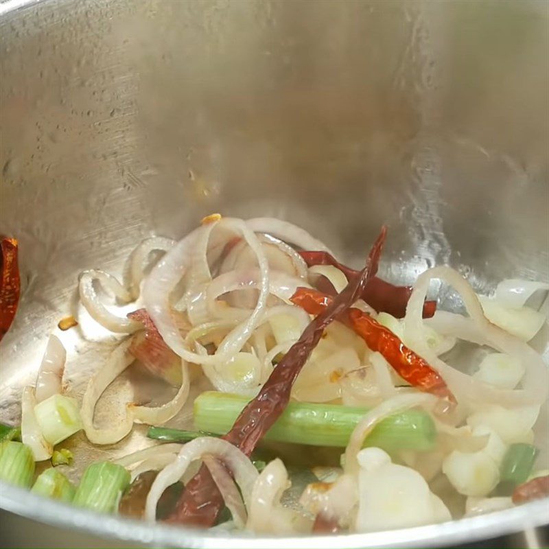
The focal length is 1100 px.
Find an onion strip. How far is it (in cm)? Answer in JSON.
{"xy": [197, 453], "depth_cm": 20.2}
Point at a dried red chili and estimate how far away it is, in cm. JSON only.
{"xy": [270, 400], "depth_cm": 21.1}
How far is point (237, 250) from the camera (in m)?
0.25
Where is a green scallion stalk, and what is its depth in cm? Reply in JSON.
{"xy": [320, 424], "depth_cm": 21.5}
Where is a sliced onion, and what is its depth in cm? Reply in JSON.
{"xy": [171, 281], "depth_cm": 25.3}
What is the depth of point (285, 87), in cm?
25.4
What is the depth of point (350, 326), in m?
0.23
